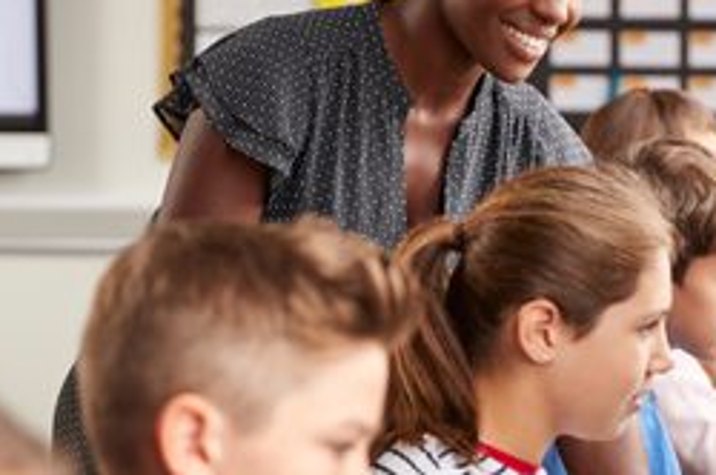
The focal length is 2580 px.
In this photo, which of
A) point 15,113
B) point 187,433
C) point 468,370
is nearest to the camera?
point 187,433

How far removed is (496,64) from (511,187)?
417mm

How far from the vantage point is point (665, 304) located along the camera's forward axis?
220 cm

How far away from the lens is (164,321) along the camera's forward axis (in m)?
1.55

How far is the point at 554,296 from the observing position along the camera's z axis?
84.1 inches

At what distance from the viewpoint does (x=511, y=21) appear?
260cm

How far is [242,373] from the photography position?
1537 millimetres

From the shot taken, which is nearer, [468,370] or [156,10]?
[468,370]

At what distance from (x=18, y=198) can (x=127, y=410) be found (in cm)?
485

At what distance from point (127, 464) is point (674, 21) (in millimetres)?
4745

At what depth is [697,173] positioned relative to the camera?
125 inches

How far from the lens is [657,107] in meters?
4.05

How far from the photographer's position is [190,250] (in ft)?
5.23

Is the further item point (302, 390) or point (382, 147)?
point (382, 147)

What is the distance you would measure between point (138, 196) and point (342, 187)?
11.9ft

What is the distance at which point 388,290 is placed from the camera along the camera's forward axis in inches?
63.9

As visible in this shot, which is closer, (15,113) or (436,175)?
(436,175)

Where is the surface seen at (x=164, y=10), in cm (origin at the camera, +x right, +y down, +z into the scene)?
(-47, -55, 628)

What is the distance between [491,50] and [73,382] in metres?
0.54

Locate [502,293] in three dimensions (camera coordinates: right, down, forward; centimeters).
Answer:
(12, 5, 215)

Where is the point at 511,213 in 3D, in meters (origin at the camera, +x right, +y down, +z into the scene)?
(0.13, -0.02, 2.19)

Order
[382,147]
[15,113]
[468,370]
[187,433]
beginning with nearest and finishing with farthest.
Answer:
[187,433], [468,370], [382,147], [15,113]

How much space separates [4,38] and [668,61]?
1.61 meters
